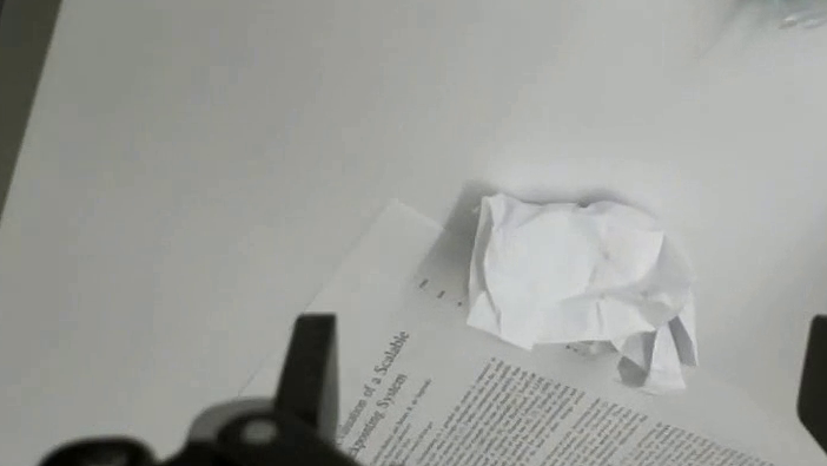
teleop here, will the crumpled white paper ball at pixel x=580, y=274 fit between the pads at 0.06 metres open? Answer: No.
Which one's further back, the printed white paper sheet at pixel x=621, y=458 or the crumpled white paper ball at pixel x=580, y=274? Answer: The printed white paper sheet.
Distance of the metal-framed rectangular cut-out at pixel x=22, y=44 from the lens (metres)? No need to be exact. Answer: Roughly 0.31 metres.
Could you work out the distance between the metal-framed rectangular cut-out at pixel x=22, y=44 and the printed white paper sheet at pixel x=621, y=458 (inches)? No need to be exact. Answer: Roughly 13 inches.
